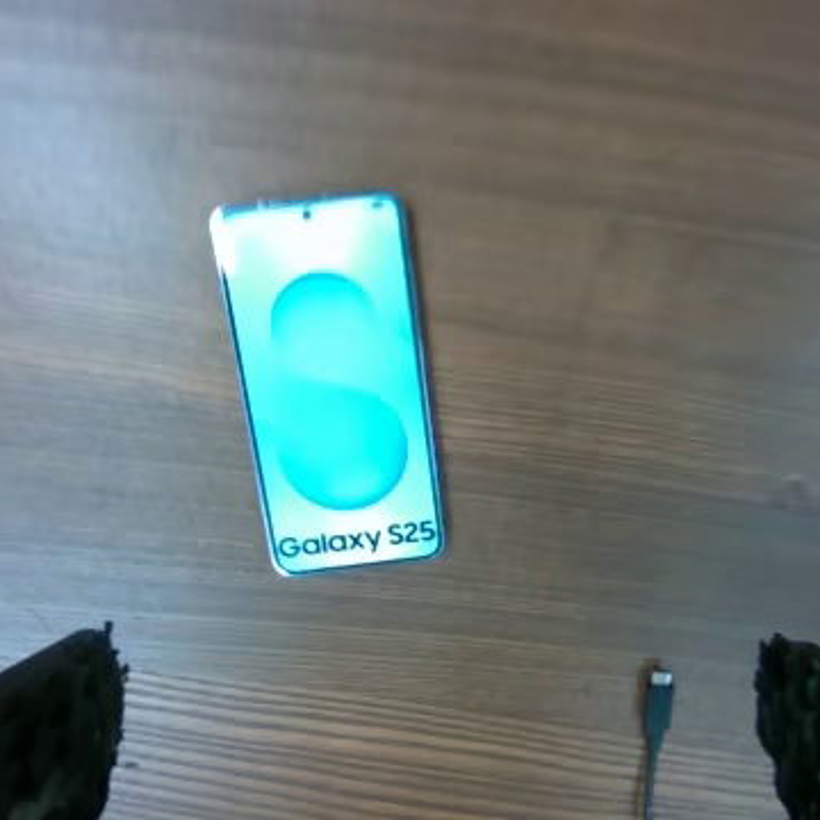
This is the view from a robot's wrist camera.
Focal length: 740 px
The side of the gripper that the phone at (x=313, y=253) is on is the left.
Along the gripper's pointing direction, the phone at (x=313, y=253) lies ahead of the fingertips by 8 in.
